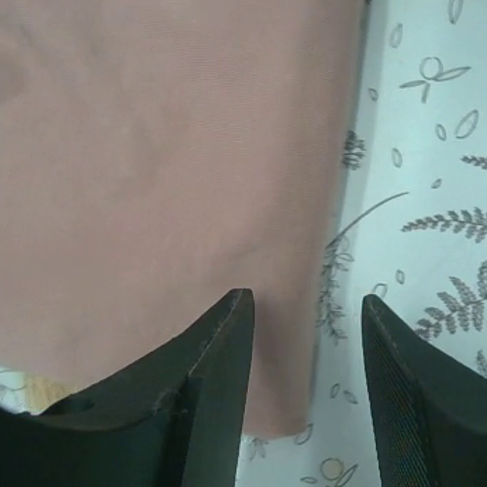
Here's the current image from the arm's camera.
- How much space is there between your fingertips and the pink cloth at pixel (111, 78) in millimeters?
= 94
